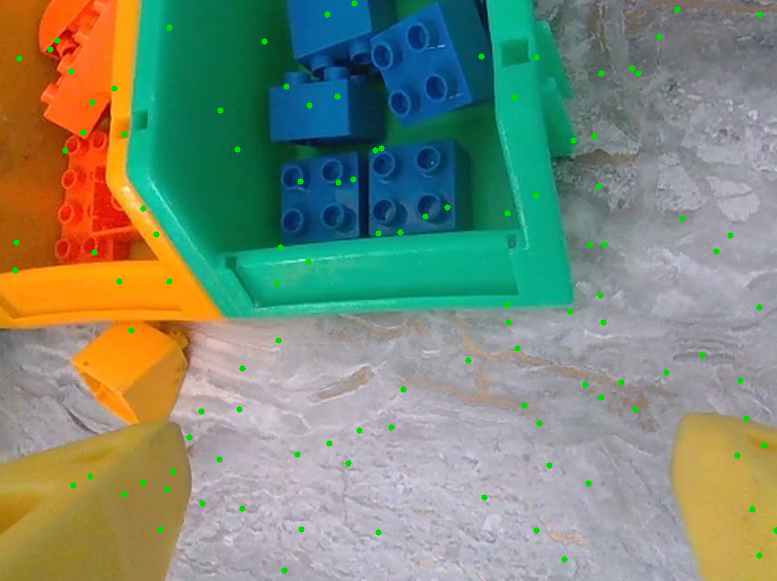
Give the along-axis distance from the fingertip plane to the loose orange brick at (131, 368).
0.120m or so.
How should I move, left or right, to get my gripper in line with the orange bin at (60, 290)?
Hmm, left.
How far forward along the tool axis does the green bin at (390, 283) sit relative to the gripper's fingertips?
The green bin at (390, 283) is 0.091m ahead.
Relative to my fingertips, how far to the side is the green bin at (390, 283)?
Best guess: 0.011m left.
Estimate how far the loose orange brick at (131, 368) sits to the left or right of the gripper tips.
Should be 0.114m left.
